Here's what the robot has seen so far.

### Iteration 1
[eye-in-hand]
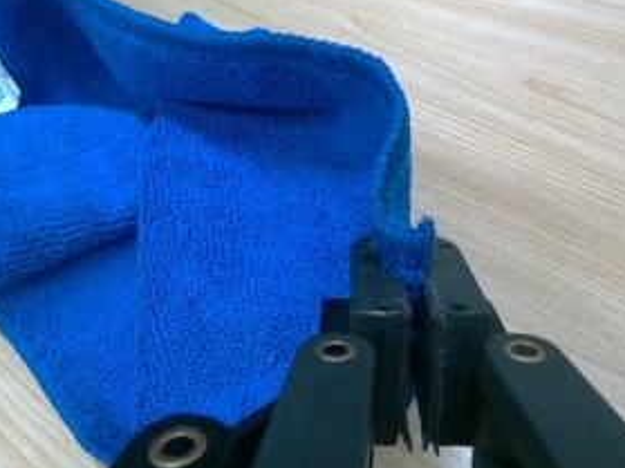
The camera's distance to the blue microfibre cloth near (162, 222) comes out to 14.5 cm.

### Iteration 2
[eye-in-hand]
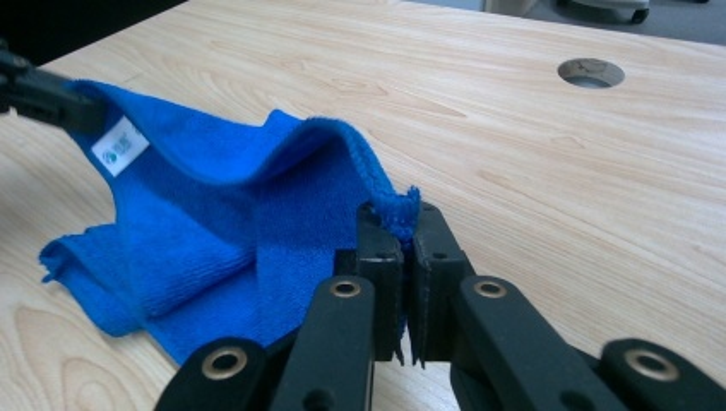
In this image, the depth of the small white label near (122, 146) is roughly 22.2 cm.
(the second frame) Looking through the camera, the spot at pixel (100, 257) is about 20.2 cm away.
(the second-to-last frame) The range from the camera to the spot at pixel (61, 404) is 12.5 cm.
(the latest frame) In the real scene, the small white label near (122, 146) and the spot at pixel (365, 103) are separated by 18.0 cm, point to point.
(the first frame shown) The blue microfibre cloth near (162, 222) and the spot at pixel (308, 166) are 4.5 cm apart.
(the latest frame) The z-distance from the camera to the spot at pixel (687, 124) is 25.3 cm.
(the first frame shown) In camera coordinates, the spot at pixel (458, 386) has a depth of 7.4 cm.
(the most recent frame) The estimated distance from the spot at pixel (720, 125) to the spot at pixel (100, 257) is 39.5 cm.
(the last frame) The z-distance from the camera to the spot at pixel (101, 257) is 20.2 cm.
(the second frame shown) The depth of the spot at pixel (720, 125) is 24.9 cm.
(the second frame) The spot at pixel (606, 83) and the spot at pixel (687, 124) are 6.6 cm apart.
